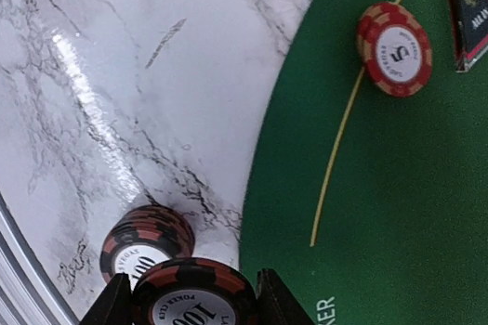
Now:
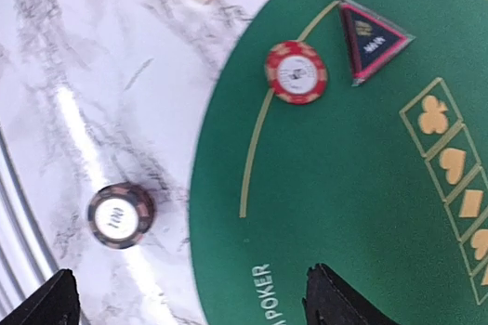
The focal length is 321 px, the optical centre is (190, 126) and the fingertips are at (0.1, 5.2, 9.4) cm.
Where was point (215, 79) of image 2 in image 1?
[281, 53]
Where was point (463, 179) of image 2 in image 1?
out of view
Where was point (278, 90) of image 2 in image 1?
[375, 76]
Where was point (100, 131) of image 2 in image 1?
[110, 130]
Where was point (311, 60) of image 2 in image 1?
[415, 35]
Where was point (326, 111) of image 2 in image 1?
[430, 108]
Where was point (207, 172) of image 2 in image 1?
[269, 189]
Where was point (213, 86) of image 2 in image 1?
[279, 64]
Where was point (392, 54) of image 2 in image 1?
out of view
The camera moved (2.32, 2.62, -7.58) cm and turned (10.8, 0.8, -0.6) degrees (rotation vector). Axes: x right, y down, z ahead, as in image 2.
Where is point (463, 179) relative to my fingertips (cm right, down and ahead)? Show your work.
In image 1: out of view, so can't triangulate
Estimated depth ≈ 20.1 cm
Right of the camera ≈ 23.2 cm
Down from the camera ≈ 4.5 cm
From the fingertips = (right, down, depth) - fingertips = (23.2, 4.5, 20.1) - (0.1, 5.2, 9.4) = (23.1, -0.7, 10.7) cm
Would closing now pinch that exact spot? no
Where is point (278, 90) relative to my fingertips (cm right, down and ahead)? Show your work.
In image 1: (375, 76)
Lens distortion: too large to triangulate
Estimated depth ≈ 20.4 cm
Right of the camera ≈ 5.8 cm
Down from the camera ≈ -2.4 cm
From the fingertips = (right, down, depth) - fingertips = (5.8, -2.4, 20.4) - (0.1, 5.2, 9.4) = (5.7, -7.6, 11.0) cm
Would closing now pinch that exact spot? no
